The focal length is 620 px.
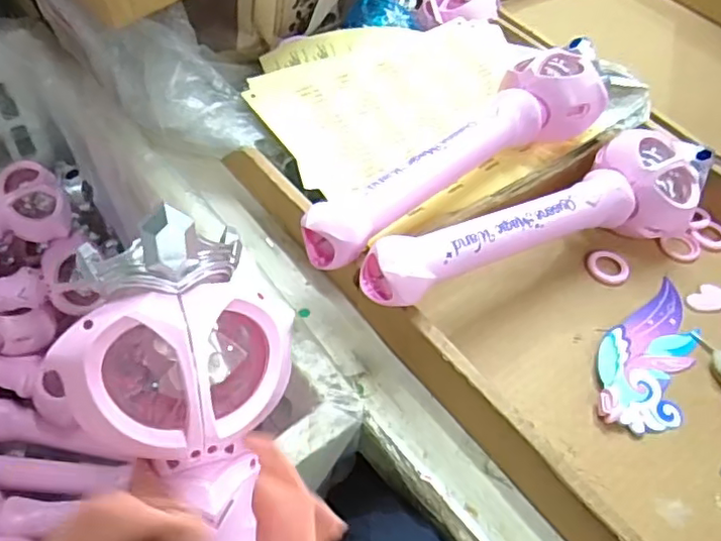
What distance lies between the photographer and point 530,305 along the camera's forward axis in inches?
21.03

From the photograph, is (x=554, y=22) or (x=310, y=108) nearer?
(x=310, y=108)

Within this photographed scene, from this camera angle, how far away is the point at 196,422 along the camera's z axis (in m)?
0.250

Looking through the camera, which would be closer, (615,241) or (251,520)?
(251,520)

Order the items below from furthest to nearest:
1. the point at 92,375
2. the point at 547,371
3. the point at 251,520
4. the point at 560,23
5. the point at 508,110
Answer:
1. the point at 560,23
2. the point at 508,110
3. the point at 547,371
4. the point at 251,520
5. the point at 92,375

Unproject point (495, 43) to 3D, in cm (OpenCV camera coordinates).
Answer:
(15.2, -25.5, 69.7)

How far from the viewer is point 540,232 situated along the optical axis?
0.488 metres

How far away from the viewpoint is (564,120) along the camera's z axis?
575mm

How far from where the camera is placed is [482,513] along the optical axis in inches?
16.57

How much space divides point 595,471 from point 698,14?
27.29 inches

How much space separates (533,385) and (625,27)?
0.594m

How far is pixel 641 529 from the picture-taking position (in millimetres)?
423

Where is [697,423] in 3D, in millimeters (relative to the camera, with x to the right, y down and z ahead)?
(258, 117, 475)

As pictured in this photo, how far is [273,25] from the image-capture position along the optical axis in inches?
25.16

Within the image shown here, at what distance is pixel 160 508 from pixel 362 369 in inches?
10.00

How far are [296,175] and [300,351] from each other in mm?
169

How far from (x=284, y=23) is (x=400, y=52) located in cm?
12.6

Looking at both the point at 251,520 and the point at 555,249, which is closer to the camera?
the point at 251,520

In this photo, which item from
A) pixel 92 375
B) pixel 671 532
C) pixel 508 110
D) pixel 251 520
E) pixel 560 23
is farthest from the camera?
pixel 560 23

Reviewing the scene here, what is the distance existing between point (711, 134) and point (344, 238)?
1.630 ft

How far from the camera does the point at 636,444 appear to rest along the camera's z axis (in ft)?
1.503

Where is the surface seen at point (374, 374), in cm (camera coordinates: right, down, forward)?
(1.1, 8.2, 48.3)

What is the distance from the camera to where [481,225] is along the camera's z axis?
0.469m
